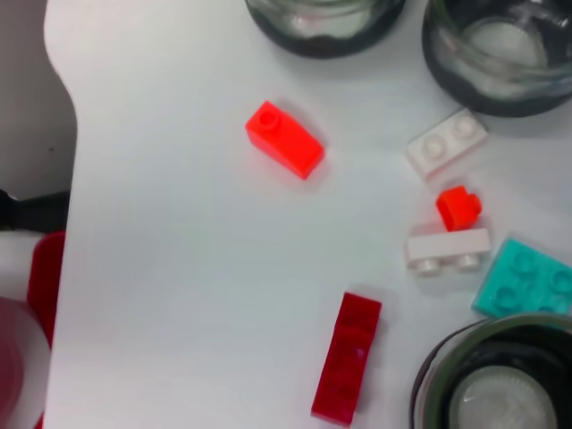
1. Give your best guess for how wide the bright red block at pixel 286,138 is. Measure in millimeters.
~20 mm
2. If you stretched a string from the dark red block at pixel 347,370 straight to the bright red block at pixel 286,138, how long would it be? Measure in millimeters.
~103 mm
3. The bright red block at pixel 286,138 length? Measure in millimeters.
~37 mm
